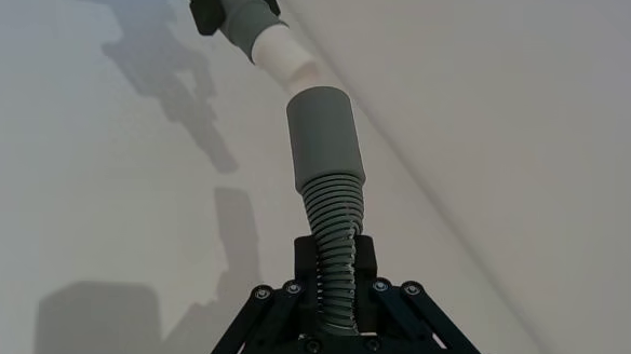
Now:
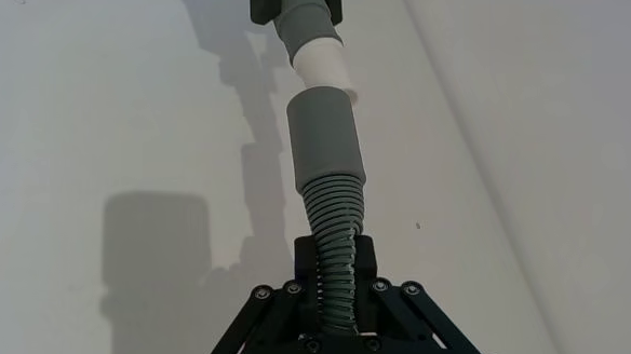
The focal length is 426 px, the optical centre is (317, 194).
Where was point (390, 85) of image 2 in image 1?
hidden
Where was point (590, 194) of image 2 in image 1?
[507, 171]
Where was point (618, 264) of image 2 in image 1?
[546, 227]
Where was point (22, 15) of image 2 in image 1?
out of view
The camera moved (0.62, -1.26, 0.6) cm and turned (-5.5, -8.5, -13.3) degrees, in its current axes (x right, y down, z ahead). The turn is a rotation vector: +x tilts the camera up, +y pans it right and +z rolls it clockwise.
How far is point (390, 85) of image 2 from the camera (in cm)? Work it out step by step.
Same point in image 1: hidden, so can't triangulate
Estimated depth ≈ 44.6 cm
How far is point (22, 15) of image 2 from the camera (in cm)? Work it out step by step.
Same point in image 1: out of view, so can't triangulate
Estimated depth ≈ 26.8 cm
